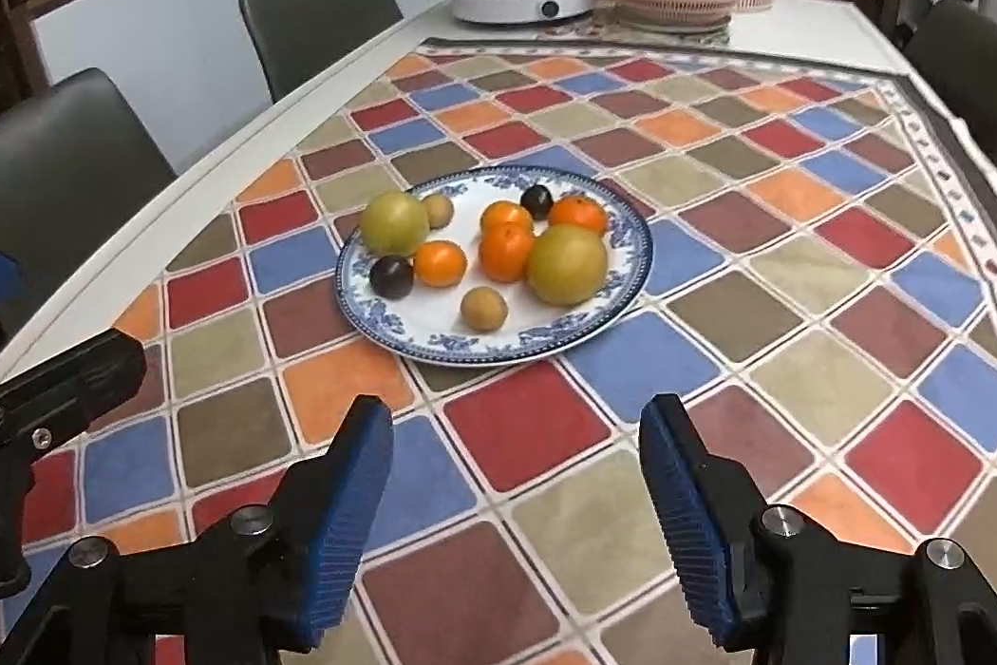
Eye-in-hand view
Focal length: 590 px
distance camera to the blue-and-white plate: 35.4 centimeters
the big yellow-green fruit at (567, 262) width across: 4.8 centimeters
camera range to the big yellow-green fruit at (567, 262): 34.2 centimeters
